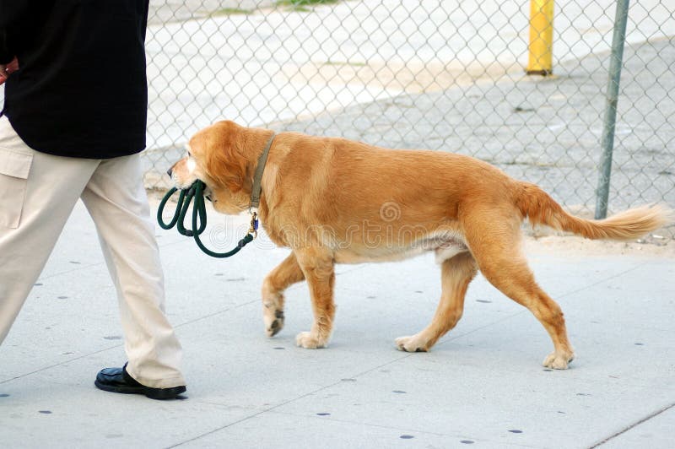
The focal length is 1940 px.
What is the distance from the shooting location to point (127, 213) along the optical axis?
7.31 m

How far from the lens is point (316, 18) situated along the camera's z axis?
31062mm

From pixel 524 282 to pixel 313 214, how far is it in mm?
1039

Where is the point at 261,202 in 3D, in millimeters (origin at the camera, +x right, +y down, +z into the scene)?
(-351, -99, 8922)

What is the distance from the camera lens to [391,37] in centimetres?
2758

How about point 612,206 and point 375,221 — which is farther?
point 612,206

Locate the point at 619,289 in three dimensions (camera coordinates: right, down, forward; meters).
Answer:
(1.56, 0.36, 10.74)

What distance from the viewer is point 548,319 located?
8.39 metres

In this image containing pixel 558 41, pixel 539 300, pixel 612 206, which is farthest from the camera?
pixel 558 41

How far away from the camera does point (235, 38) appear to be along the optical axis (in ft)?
89.4

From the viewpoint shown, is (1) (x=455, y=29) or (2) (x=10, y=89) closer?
(2) (x=10, y=89)

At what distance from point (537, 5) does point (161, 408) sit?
47.1 feet

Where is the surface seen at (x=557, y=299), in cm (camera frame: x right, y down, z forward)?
(118, 40, 1044)

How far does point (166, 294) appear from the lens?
414 inches

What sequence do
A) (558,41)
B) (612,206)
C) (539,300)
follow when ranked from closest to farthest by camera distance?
(539,300) < (612,206) < (558,41)

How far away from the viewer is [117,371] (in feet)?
25.8

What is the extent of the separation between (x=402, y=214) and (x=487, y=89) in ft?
39.6

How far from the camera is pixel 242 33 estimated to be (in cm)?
2739

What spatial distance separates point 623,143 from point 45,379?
9355 mm

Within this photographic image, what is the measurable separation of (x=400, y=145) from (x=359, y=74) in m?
5.81

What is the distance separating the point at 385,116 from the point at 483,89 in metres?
2.17

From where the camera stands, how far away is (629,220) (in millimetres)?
8812

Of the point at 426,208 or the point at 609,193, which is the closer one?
the point at 426,208
